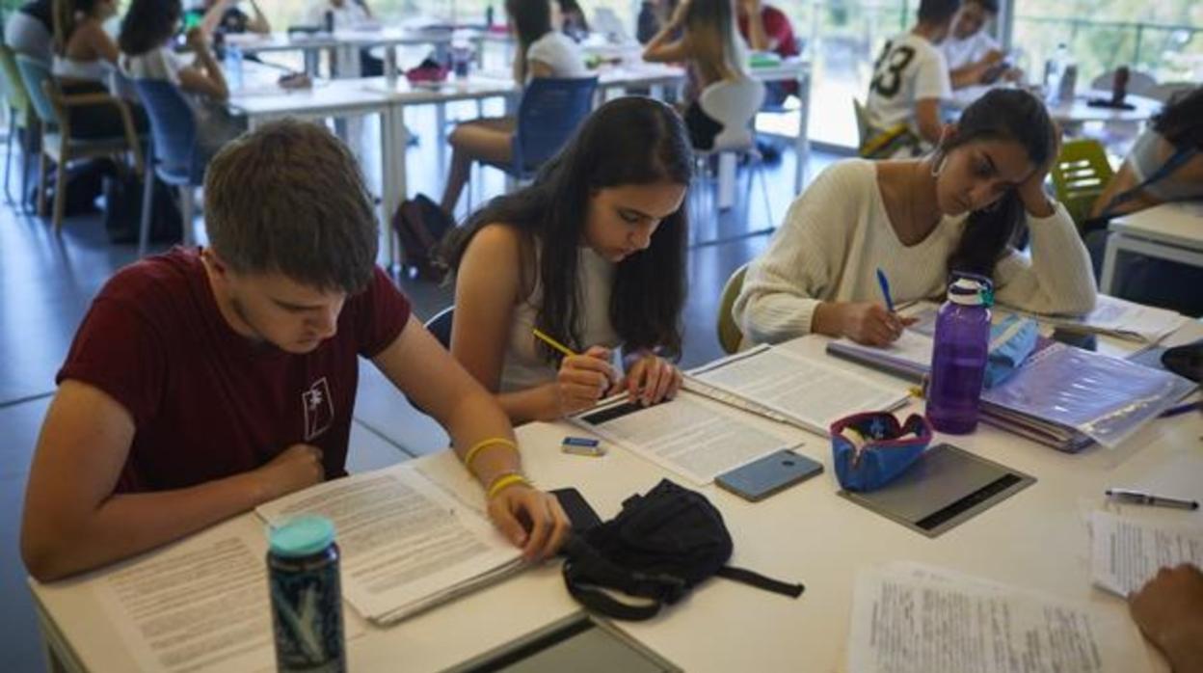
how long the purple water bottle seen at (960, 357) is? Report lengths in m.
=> 0.20
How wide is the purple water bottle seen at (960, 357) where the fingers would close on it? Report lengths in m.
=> 0.07
